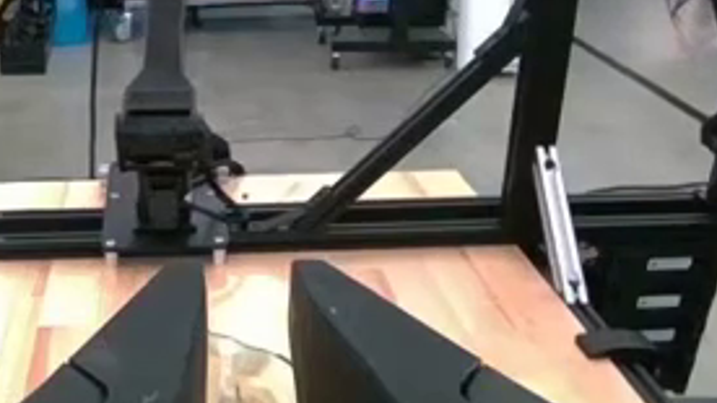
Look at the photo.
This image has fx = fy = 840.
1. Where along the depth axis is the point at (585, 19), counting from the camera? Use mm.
Approx. 5044 millimetres
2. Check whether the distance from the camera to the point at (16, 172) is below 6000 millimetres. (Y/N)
Y
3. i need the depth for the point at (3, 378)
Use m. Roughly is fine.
Approx. 0.64 metres
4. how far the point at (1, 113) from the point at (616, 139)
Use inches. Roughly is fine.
Approx. 97 inches
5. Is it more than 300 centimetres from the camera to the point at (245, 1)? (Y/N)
Y
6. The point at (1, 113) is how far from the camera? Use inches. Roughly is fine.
Approx. 130 inches
